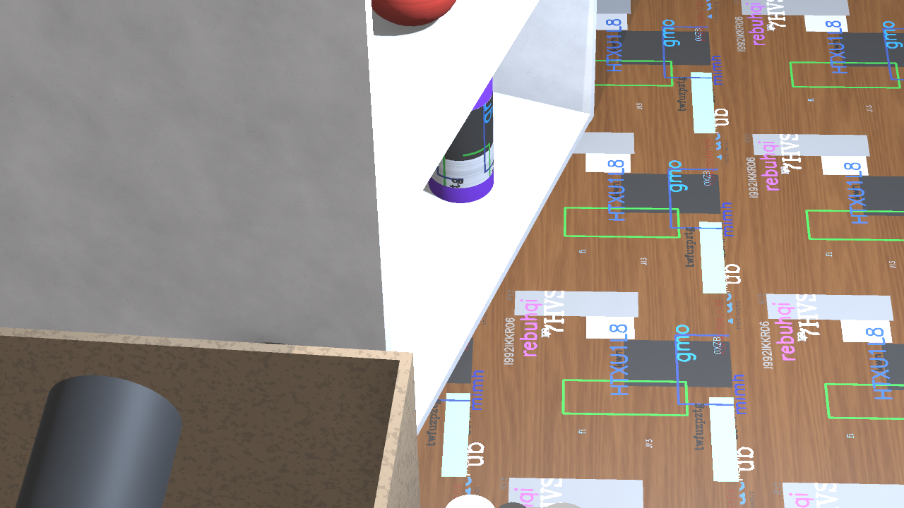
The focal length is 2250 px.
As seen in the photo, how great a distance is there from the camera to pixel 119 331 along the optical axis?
4.921ft

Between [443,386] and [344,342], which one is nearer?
[344,342]

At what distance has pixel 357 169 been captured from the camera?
1.31 meters

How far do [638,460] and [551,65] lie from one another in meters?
0.37

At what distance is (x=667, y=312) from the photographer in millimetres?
1604

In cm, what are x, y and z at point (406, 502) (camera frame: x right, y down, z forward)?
(-2.6, 14.2, 127.9)

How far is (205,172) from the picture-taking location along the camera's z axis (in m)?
1.37

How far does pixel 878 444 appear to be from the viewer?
4.943 ft

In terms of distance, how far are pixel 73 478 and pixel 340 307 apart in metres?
0.26

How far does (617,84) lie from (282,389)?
1.955 ft

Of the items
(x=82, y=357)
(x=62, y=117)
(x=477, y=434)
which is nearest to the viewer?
(x=82, y=357)

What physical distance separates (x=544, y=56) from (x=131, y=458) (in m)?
0.64

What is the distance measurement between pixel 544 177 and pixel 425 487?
31.6 cm

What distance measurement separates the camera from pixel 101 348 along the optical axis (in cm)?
128.4

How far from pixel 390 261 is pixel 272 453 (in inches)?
13.17

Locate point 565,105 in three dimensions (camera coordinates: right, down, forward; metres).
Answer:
(0.089, -0.116, 1.762)

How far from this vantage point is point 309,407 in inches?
51.12

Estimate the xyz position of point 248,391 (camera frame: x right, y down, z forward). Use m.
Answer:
(-0.117, 0.079, 1.295)

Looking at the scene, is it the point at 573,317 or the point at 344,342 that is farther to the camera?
the point at 573,317

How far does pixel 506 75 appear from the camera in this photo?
1764 millimetres

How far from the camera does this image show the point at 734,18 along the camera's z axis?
185.8 centimetres

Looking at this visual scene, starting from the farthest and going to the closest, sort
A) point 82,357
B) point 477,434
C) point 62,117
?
point 477,434, point 62,117, point 82,357
